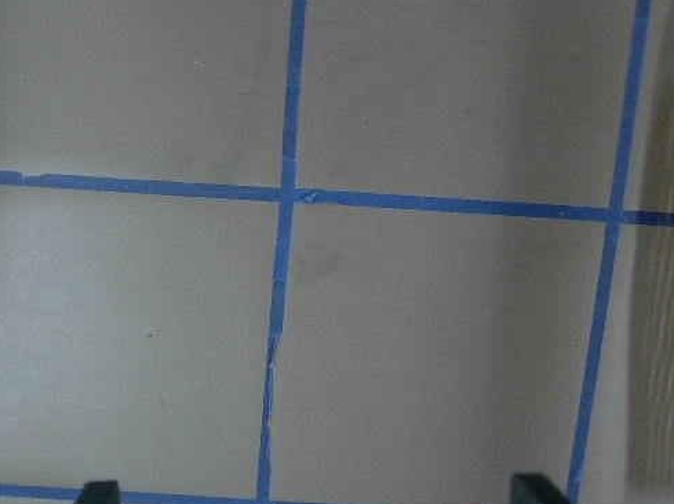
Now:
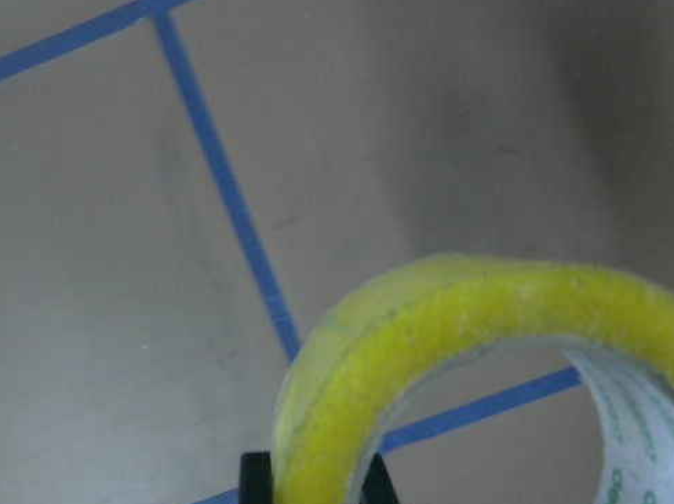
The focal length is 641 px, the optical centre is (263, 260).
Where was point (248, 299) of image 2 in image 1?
[277, 63]
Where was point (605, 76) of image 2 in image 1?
[561, 23]
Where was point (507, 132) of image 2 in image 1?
[486, 31]
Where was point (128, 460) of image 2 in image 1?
[150, 136]
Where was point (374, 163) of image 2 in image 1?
[396, 11]
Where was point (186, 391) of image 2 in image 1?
[209, 107]
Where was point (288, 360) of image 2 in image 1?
[284, 116]
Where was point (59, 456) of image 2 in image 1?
[104, 113]
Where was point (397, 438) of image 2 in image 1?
[330, 199]
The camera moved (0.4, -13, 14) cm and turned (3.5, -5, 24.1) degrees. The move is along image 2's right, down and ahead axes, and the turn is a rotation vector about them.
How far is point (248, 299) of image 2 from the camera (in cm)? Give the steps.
Match in image 1: (277, 63)
Lens distortion: small
Corrected for the turn = (277, 63) rotated by (-3.5, 5, -24.1) degrees = (258, 104)
Shift in y = 104 − 299 = -195 px
Pixels from centre = 104 − 260 = -156 px
Depth = (focal length × move down − pixels from centre × move ahead) / shift = (641 × (-13) − (-156) × 14) / (-195) = (-8333 − (-2184)) / (-195) = -6149 / (-195) = 31.5 cm
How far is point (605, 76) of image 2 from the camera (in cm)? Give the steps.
Match in image 1: (561, 23)
Lens distortion: small
Corrected for the turn = (561, 23) rotated by (-3.5, 5, -24.1) degrees = (503, -55)
Shift in y = -55 − 76 = -131 px
Pixels from centre = -55 − 260 = -315 px
Depth = (focal length × move down − pixels from centre × move ahead) / shift = (641 × (-13) − (-315) × 14) / (-131) = (-8333 − (-4410)) / (-131) = -3923 / (-131) = 29.9 cm
